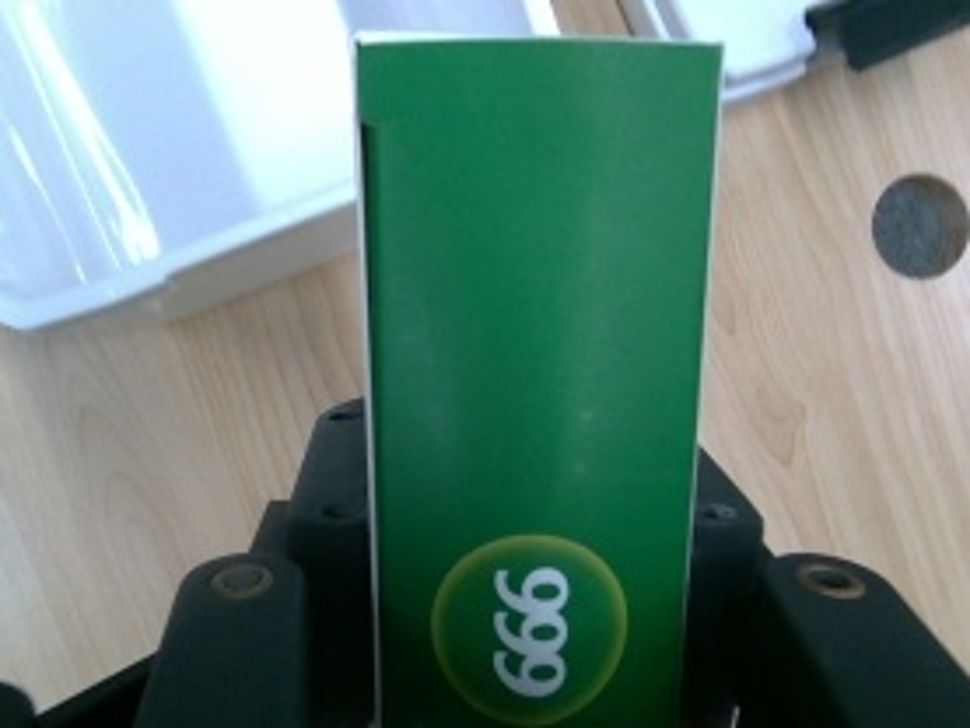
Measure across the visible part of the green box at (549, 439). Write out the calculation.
True size ≈ 2.9 cm
Edges: (372, 439), (695, 439)
Size in the image = 695 − 372 = 323 px
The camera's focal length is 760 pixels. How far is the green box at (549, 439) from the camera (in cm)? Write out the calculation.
Depth = focal length × true size ÷ size in the image = 760 × 2.9 ÷ 323 = 6.8 cm
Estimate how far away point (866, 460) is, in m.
0.358
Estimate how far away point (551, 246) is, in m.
0.064
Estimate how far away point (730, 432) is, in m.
0.351
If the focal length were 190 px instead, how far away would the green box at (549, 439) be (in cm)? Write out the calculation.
Depth = focal length × true size ÷ size in the image = 190 × 2.9 ÷ 323 = 1.7 cm
